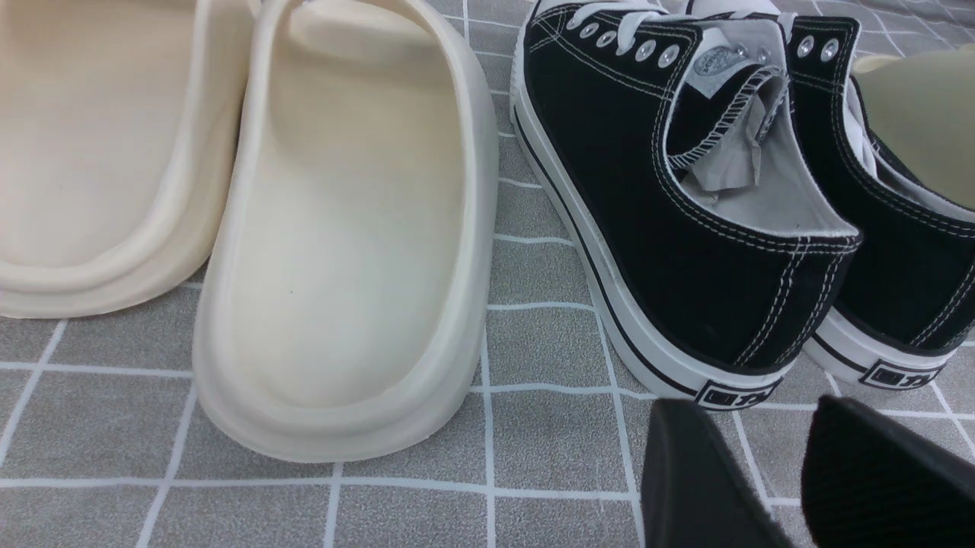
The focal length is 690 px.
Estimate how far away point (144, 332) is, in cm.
22.4
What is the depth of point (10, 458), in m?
0.187
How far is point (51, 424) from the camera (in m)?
0.196
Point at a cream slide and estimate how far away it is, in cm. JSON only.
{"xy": [343, 299], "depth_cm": 23.3}
